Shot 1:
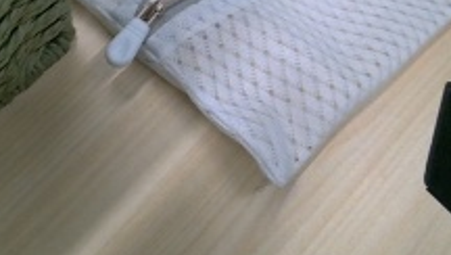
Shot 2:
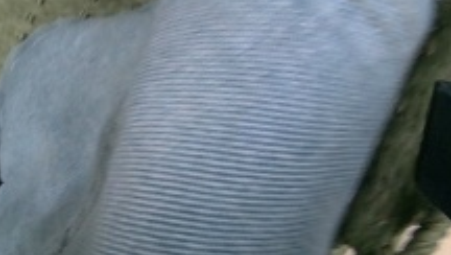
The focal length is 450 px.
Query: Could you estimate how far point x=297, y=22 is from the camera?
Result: 9.3 centimetres
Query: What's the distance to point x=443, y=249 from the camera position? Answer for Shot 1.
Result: 18.2 centimetres
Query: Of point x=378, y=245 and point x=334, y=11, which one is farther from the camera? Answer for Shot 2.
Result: point x=378, y=245
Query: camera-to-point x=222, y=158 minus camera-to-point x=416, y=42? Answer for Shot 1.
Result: -3.2 centimetres
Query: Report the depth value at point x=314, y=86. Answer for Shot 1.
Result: 18.9 centimetres
